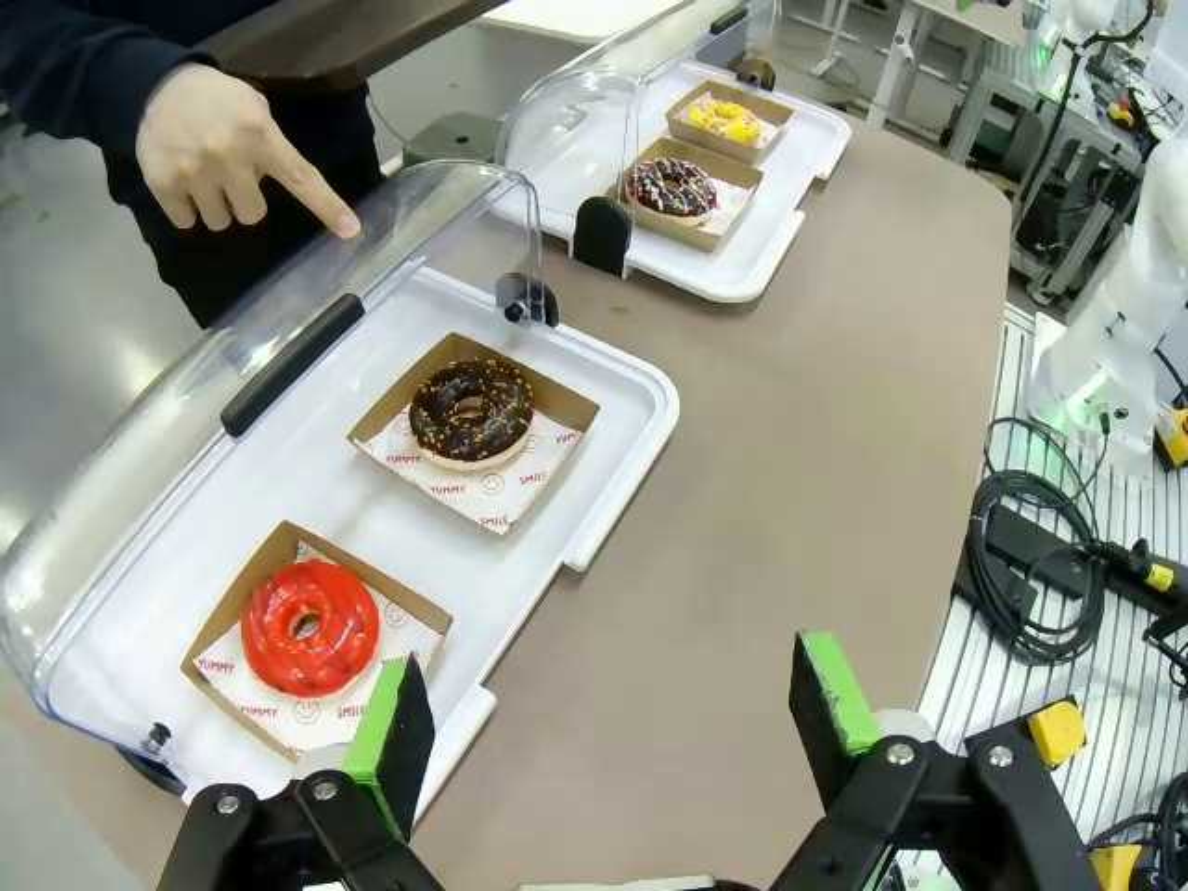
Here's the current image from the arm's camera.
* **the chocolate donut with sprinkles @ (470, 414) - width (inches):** 3.6
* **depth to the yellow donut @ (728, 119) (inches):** 29.3
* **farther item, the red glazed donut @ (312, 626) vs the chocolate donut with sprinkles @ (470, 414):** chocolate donut with sprinkles
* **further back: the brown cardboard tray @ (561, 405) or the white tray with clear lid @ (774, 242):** white tray with clear lid
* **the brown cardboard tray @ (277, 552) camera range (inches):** 16.6
